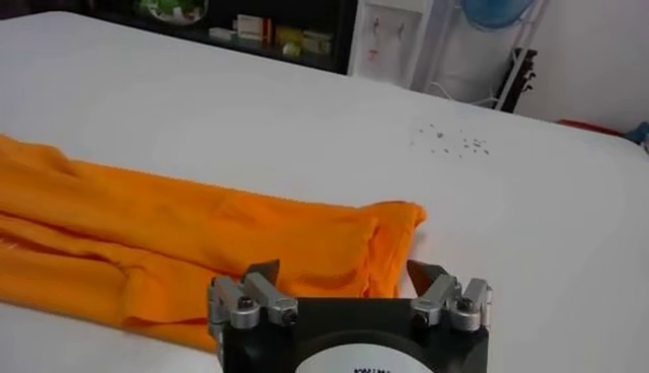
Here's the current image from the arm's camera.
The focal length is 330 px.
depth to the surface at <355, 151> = 44.0 centimeters
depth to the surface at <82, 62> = 55.4 centimeters
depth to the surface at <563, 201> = 41.0 centimeters
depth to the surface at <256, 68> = 62.0 centimeters
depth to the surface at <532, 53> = 157.2 centimeters
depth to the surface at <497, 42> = 163.5 centimeters
